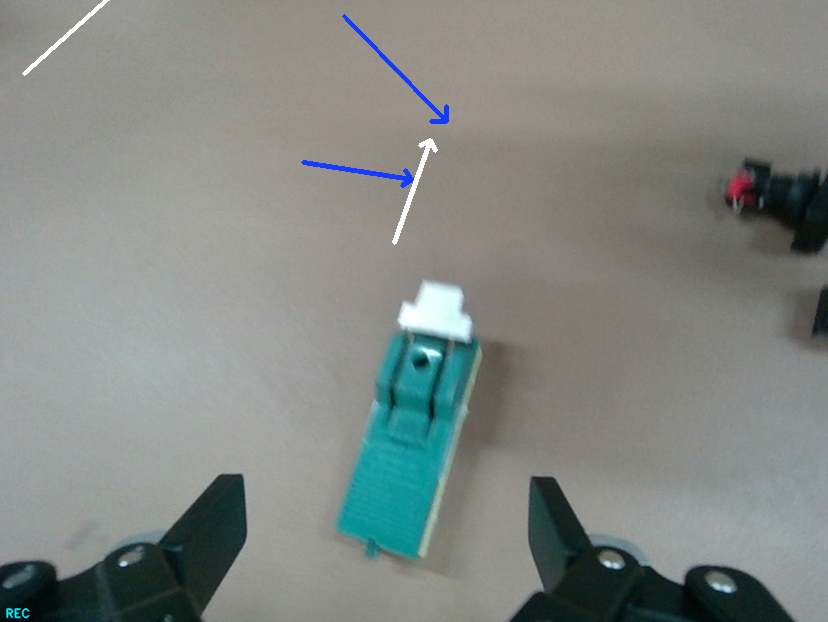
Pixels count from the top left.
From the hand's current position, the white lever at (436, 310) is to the right.
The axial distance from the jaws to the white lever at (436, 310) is 4.2 inches.
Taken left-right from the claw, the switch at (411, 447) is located 0.3 inches right.
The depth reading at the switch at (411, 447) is 10.1 inches.
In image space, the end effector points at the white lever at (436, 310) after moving up.
